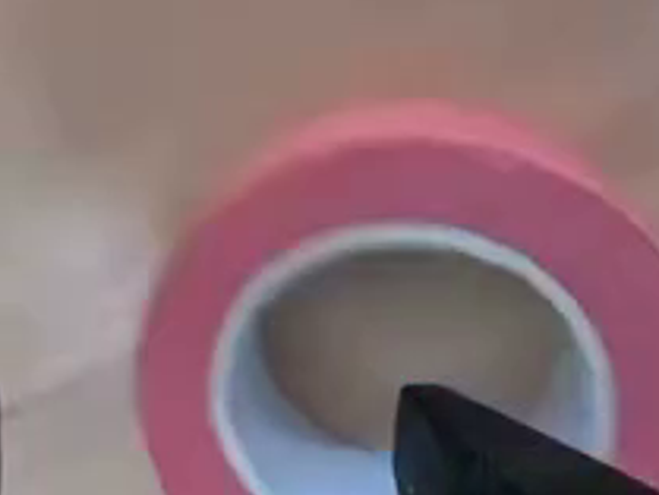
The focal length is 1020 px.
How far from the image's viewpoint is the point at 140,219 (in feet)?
0.461

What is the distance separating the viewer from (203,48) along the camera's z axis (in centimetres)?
13.4

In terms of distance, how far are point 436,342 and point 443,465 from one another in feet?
0.157

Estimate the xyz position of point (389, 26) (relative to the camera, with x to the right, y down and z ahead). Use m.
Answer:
(0.007, -0.027, 0.132)

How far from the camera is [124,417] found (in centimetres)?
15.0

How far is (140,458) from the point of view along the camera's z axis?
0.151m

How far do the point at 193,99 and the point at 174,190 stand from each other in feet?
0.042

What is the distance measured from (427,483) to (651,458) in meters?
0.035

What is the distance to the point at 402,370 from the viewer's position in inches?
5.58

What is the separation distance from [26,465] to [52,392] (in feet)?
0.045

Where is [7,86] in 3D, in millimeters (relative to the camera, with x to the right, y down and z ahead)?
(-44, -22, 137)

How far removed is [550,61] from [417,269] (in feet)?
0.098

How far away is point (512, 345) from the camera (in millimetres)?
139

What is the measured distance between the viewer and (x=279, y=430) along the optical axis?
5.32 inches

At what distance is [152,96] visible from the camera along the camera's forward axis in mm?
136

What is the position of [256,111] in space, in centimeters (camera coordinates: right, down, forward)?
(-1.0, -1.8, 13.5)

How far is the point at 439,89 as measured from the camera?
133 millimetres

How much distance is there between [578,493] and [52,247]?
0.086 m
